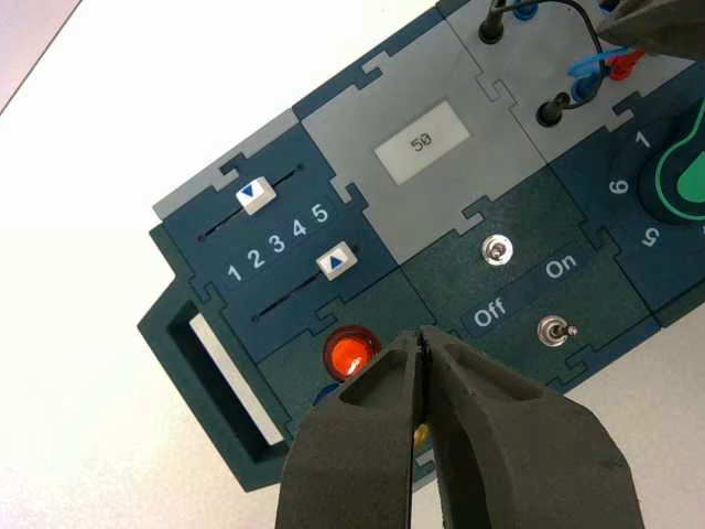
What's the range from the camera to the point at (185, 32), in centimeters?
37.5 centimetres
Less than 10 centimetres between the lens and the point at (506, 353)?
No
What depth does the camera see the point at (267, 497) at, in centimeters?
37.7 centimetres
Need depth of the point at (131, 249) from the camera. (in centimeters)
38.2 centimetres
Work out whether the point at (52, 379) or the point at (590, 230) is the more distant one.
The point at (52, 379)
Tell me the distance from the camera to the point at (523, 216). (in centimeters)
26.6 centimetres
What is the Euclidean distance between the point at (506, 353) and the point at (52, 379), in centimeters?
34.8 centimetres
